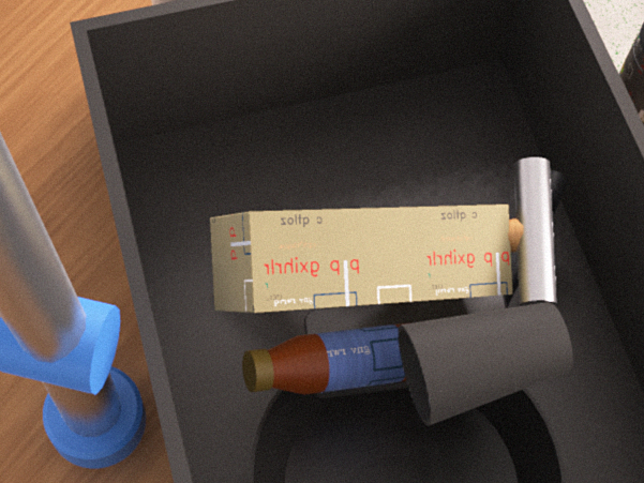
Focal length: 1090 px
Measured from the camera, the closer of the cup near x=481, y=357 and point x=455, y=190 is the cup near x=481, y=357.
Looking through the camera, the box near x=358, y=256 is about 75.8 centimeters away.
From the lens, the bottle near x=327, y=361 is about 77.9 centimeters away.
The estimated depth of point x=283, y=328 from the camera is 92.5 centimeters.
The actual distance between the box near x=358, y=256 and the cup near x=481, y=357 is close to 10.8 centimeters.
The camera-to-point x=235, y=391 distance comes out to 89.8 centimeters.
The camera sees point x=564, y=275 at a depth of 95.9 centimeters.
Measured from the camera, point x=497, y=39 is 102.8 centimeters away.
